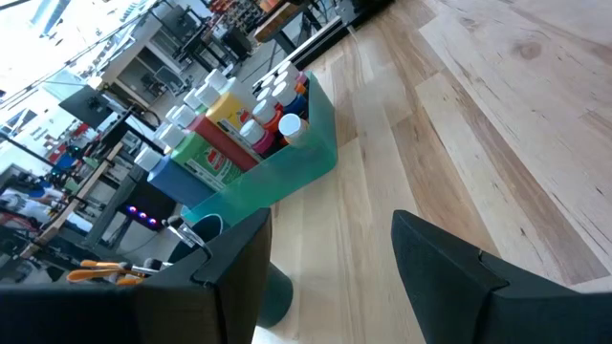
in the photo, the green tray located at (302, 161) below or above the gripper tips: above
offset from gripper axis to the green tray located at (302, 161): 1.8 centimetres left, then 6.2 centimetres down
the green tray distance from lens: 38.7 centimetres
